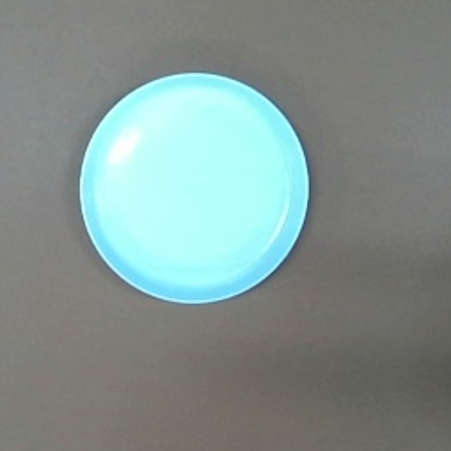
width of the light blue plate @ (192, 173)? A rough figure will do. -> 19 centimeters
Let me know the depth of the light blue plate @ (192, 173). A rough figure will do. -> 57 centimeters
